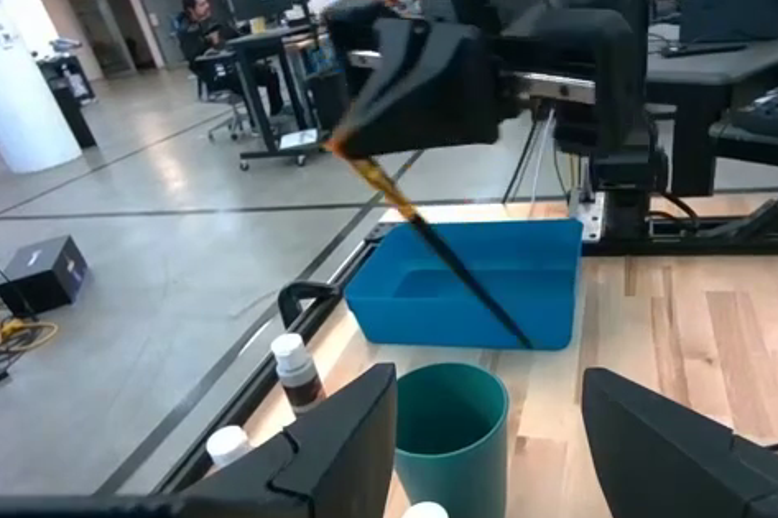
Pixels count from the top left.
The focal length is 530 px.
**Question:** What's the forward offset of the teal cup from the fingertips along the tool axis? Tell me briefly.
**Answer:** 16.8 cm along the approach axis.

**Question:** Which side of the fingers is the teal cup on, and how far over? Tell me briefly.
**Answer:** About 0.1 cm left.

**Question:** What vertical correction in the tool frame aligns the tool tip with the teal cup? Tell me briefly.
**Answer:** It's 16.4 cm down.

